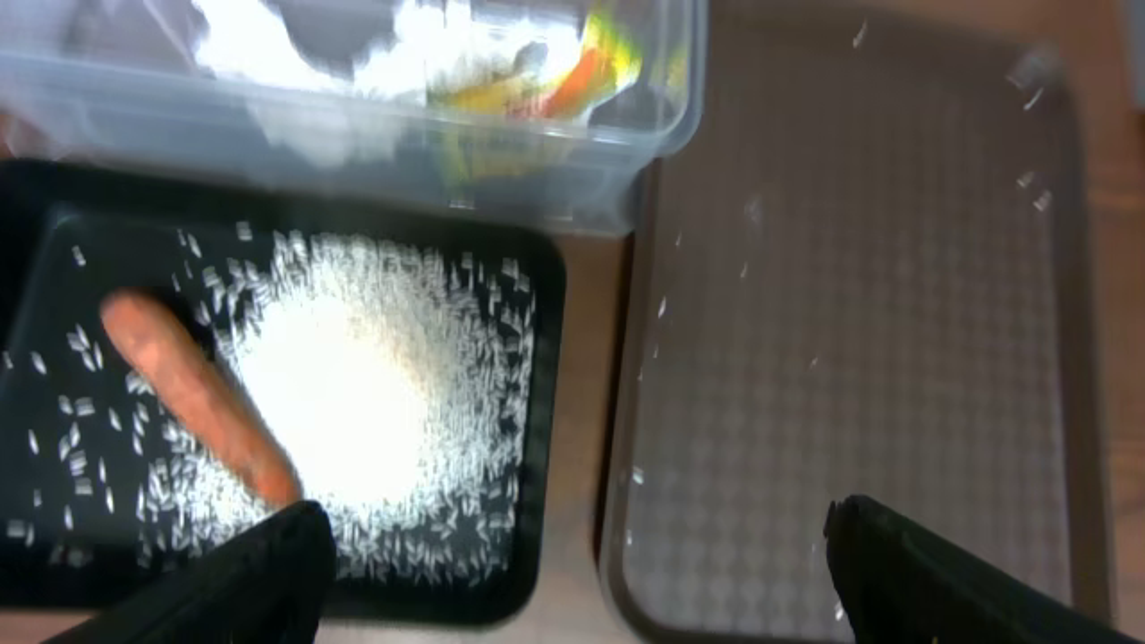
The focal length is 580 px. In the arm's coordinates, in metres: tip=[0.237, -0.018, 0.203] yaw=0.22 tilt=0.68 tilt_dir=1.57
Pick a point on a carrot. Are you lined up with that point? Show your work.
Carrot: pixel (156, 347)
Going straight down, the gripper lands at: (501, 470)
Gap right in the image ≈ -0.159 m
Gap up in the image ≈ 0.054 m
Image right, in the arm's axes = (cos(yaw), sin(yaw)) = (cos(0.22), sin(0.22)) = (0.976, 0.218)
Image up, in the arm's axes = (-sin(yaw), cos(yaw)) = (-0.218, 0.976)
Move = gap right * image right + gap up * image up = -0.159 * (0.976, 0.218) + 0.054 * (-0.218, 0.976) = (-0.167, 0.018) m
Target = tip + move = (0.237, -0.018) + (-0.167, 0.018) = (0.070, 0.000) m
Distance to move = sqrt((-0.167)^2 + 0.018^2) = 0.168 m
Lined up (within 0.02 m)? 0.168 >= 0.02, so no
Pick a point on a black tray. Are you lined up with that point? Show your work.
Black tray: pixel (113, 213)
Going straight down, the gripper lands at: (501, 470)
Gap right in the image ≈ -0.202 m
Gap up in the image ≈ 0.125 m
Image right, in the arm's axes = (cos(yaw), sin(yaw)) = (cos(0.22), sin(0.22)) = (0.976, 0.218)
Image up, in the arm's axes = (-sin(yaw), cos(yaw)) = (-0.218, 0.976)
Move = gap right * image right + gap up * image up = -0.202 * (0.976, 0.218) + 0.125 * (-0.218, 0.976) = (-0.224, 0.078) m
Target = tip + move = (0.237, -0.018) + (-0.224, 0.078) = (0.013, 0.060) m
Distance to move = sqrt((-0.224)^2 + 0.078^2) = 0.237 m
Lined up (within 0.02 m)? 0.237 >= 0.02, so no
